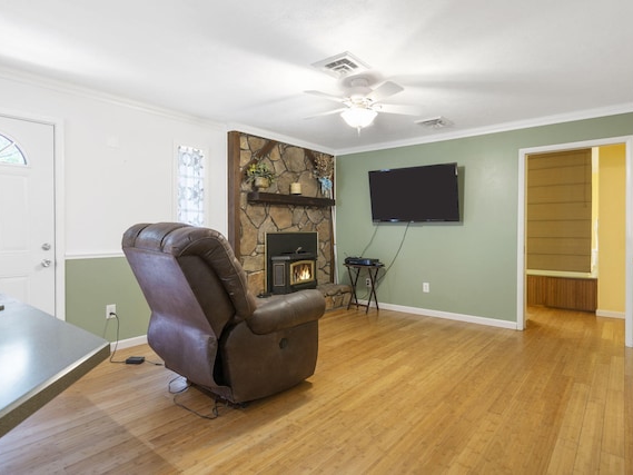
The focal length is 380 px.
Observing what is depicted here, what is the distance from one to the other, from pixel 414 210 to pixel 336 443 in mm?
3581

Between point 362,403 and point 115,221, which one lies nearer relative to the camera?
point 362,403

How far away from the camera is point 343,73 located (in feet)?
9.61

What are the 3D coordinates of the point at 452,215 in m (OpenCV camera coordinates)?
(1.72, -0.28, 4.77)

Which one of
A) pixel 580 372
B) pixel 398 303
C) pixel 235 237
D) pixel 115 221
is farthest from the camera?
pixel 398 303

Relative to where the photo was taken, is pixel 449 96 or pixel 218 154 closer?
pixel 449 96

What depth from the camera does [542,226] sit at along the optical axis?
18.5 feet

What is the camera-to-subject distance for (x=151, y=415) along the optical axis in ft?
7.81

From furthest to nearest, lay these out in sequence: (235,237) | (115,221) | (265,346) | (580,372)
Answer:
(235,237)
(115,221)
(580,372)
(265,346)

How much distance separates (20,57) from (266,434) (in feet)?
10.3

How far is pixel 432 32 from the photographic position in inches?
93.7

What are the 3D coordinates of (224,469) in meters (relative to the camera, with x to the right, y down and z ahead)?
(-0.44, 1.12, 1.84)

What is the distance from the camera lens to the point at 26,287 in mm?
3156

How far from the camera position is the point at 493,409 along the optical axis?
95.4 inches

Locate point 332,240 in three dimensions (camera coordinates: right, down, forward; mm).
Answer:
(252, 52, 6035)

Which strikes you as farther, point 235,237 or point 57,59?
point 235,237

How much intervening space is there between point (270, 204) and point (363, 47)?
9.08 feet

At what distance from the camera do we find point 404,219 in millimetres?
5185

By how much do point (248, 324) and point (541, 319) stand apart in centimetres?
422

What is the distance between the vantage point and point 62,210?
333 cm

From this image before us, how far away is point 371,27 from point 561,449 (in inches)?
103

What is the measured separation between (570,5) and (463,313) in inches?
139

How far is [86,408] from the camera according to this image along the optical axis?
8.12 ft
